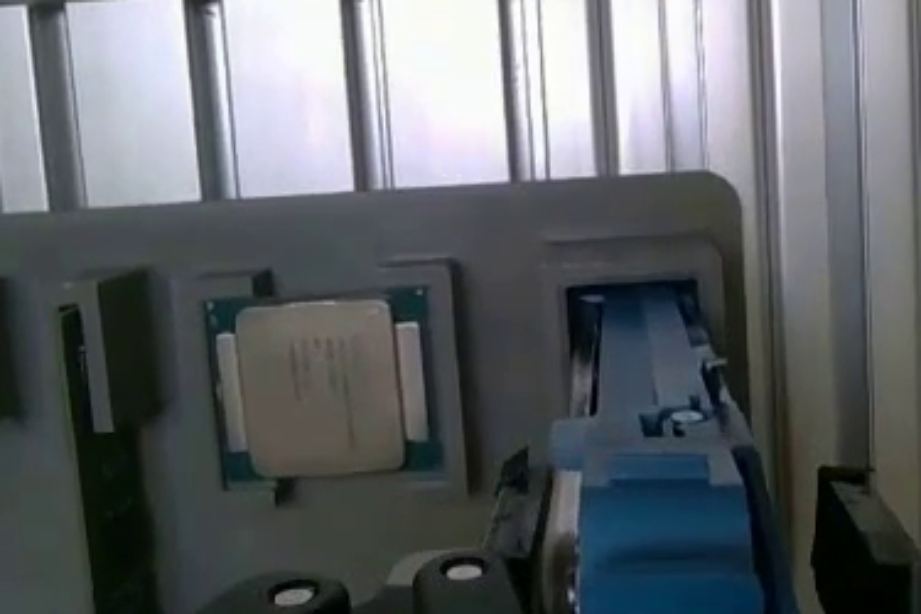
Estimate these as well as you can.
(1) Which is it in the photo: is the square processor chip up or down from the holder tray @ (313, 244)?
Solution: Down
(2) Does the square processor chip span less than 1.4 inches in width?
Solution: No
